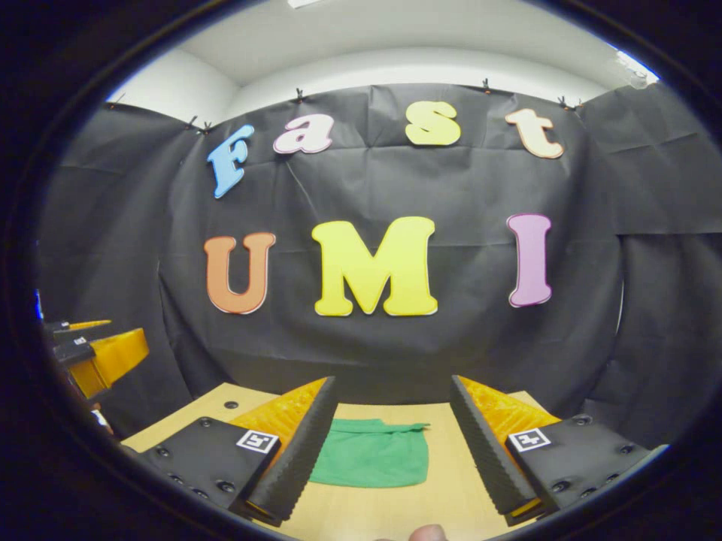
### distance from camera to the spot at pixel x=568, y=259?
roughly 21.2 in

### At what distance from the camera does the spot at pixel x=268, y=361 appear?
roughly 27.8 in

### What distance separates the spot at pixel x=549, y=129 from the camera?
roughly 21.6 in

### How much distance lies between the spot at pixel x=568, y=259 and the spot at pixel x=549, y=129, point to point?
roughly 23.5 in

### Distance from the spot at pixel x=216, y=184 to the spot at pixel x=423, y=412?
roughly 45.5 in

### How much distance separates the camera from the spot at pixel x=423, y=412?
roughly 23.4 in

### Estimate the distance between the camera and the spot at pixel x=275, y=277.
roughly 27.8 in

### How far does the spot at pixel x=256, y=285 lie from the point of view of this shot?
roughly 28.1 in

